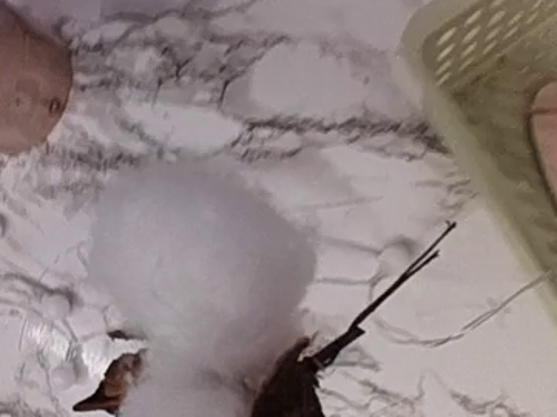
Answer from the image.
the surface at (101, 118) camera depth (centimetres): 30.7
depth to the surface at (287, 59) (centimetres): 28.5
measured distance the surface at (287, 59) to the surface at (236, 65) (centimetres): 2.9
